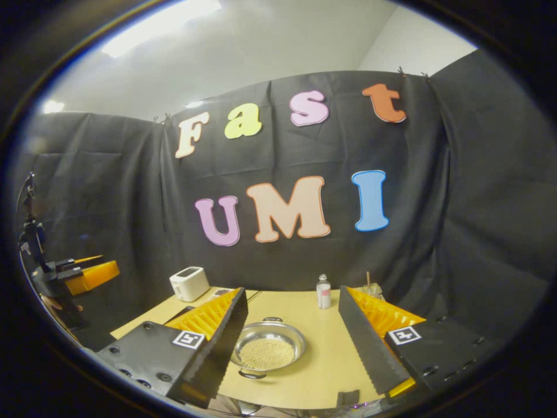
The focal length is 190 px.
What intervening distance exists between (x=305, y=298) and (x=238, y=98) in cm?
131.5

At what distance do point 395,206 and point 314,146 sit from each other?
50.4 centimetres

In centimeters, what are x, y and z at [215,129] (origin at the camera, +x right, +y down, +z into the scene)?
(-37.6, -53.1, 96.3)

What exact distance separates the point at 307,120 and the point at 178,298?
1289 millimetres

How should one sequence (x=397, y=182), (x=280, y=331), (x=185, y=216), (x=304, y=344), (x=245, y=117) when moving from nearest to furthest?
(x=304, y=344)
(x=280, y=331)
(x=397, y=182)
(x=245, y=117)
(x=185, y=216)

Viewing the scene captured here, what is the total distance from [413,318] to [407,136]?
956 mm

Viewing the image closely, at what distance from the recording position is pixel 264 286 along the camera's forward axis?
3.200 feet

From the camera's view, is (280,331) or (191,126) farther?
(191,126)

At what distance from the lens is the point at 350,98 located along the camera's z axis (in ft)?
2.450

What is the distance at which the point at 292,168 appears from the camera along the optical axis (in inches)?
34.17

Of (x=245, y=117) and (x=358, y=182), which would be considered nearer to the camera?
(x=358, y=182)

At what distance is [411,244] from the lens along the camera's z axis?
0.734 m

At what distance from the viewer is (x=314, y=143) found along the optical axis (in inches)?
32.54

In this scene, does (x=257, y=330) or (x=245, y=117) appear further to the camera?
(x=245, y=117)

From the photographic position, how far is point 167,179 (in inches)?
43.55

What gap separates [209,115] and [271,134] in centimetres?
46.3

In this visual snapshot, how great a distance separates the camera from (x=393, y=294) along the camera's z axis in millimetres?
771

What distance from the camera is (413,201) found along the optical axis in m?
0.711

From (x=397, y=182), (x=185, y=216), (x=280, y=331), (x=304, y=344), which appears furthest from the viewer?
(x=185, y=216)

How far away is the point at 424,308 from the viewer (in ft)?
2.206

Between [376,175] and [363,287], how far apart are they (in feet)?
2.009

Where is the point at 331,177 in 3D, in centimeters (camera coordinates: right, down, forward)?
(24.2, -16.3, 82.1)

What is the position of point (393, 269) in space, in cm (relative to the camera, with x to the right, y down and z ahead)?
(58.0, 34.5, 77.0)
